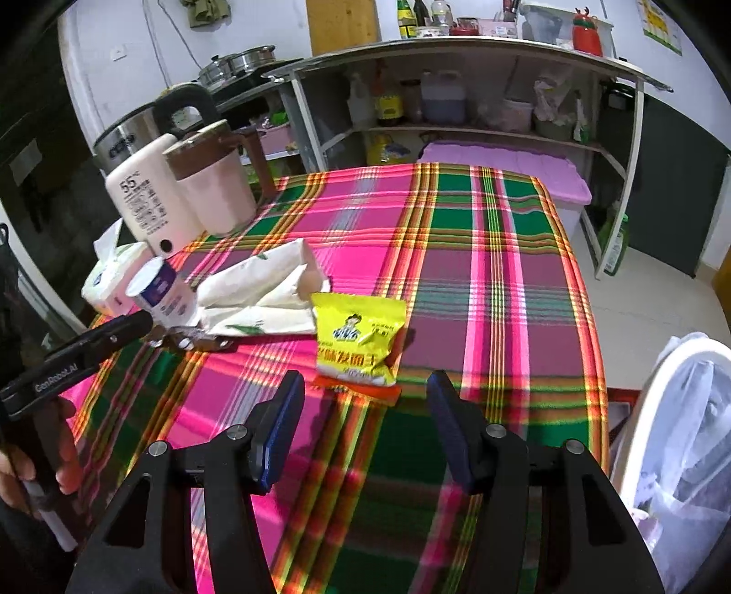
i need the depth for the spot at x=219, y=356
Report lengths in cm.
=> roughly 18.9 cm
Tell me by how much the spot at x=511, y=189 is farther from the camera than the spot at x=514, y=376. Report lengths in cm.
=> roughly 11.9 cm
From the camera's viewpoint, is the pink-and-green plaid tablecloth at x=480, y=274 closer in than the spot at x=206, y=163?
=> yes
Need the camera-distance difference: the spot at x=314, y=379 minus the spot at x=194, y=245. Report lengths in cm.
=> roughly -15.9 cm
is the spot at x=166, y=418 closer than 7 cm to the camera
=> no
